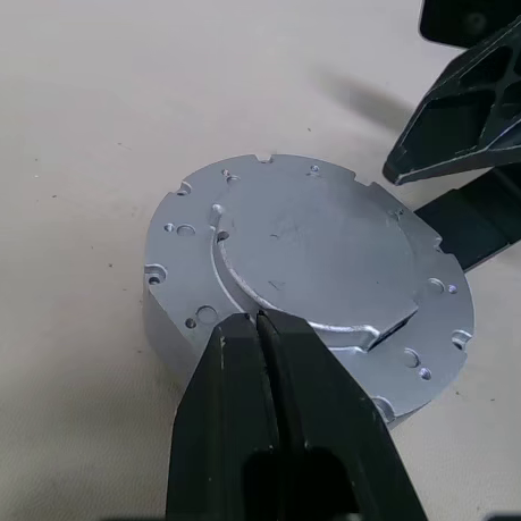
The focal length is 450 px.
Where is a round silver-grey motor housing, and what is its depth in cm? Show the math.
Location: (284, 233)
Opposite edges: (145, 251), (472, 313)
Apparent size = √((472 - 145)² + (313 - 251)²) = 333 px
Actual size ≈ 8.6 cm
Depth = focal length × actual size / apparent size = 450 × 8.6 / 333 = 11.6 cm
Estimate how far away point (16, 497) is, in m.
0.100
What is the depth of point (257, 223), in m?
0.123
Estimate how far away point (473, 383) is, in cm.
13.7
